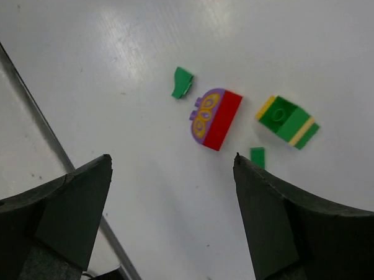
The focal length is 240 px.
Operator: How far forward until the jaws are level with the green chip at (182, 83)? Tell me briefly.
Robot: About 5.1 inches.
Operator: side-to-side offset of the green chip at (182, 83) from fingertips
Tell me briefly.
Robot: Probably 0.2 inches right.
